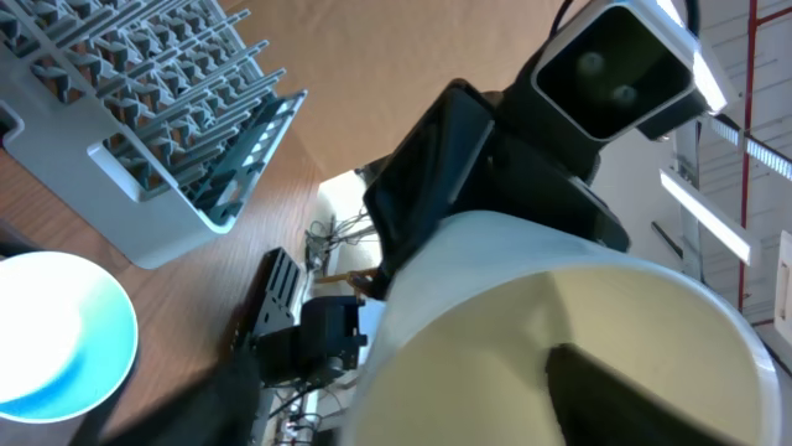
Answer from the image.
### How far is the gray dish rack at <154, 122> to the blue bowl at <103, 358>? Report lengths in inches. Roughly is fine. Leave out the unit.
11

